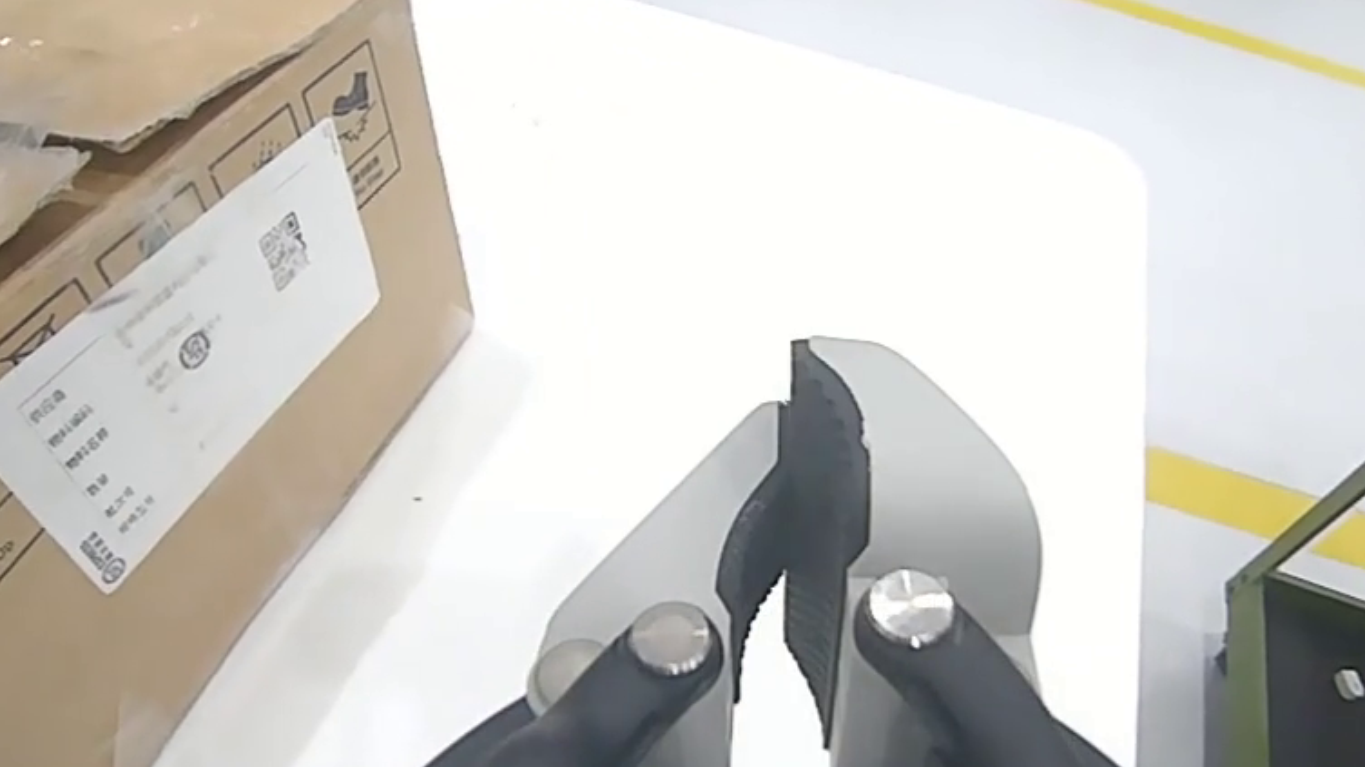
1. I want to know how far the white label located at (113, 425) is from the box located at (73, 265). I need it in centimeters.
4.5 centimeters
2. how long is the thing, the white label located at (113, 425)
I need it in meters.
0.123 meters
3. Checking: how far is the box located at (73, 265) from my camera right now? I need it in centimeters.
19.1 centimeters
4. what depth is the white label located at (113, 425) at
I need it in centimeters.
21.5 centimeters
